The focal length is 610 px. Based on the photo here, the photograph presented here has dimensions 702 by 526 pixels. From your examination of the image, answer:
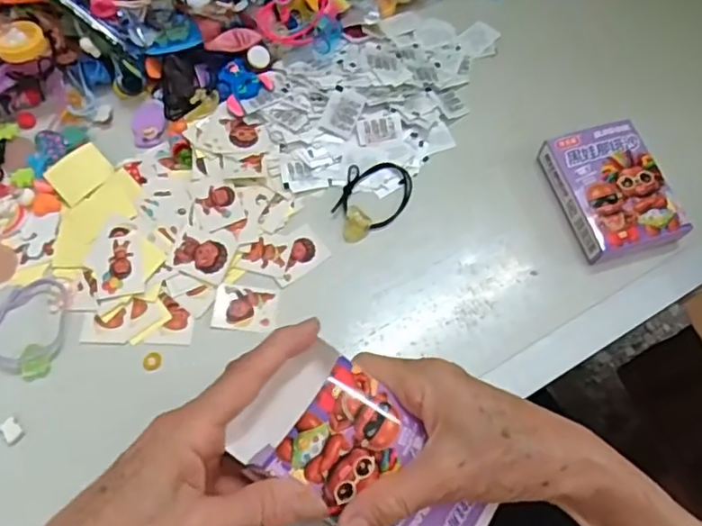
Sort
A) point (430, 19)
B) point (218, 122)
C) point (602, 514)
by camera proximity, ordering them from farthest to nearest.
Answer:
1. point (430, 19)
2. point (218, 122)
3. point (602, 514)

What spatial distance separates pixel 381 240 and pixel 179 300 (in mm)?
140

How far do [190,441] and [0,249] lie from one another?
0.238 m

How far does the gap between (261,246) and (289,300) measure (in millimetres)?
43

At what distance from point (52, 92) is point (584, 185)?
1.254ft

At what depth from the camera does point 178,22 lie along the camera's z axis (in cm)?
44.5

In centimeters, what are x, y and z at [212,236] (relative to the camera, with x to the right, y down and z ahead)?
(-9.3, -1.8, 40.8)

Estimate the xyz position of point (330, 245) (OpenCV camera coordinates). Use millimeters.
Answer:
(-14, -12, 416)

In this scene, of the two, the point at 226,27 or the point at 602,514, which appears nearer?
the point at 602,514

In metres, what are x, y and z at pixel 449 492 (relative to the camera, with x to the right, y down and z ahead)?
(0.045, 0.105, 0.278)

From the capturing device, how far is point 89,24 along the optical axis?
42.9 centimetres

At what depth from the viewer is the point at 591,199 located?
1.335ft

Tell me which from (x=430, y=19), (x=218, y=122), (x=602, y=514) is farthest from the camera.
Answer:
(x=430, y=19)

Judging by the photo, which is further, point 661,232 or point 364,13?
point 364,13

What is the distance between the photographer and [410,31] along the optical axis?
0.480 m

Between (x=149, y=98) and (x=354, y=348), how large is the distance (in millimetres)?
246

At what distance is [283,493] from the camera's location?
0.903ft

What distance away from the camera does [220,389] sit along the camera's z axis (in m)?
0.274

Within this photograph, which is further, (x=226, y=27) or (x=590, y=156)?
(x=226, y=27)

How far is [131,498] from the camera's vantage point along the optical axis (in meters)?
0.246

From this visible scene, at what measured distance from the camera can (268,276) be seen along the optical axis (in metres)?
0.405

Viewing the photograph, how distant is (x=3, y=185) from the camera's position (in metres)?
0.422

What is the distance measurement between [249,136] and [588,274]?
0.830 feet
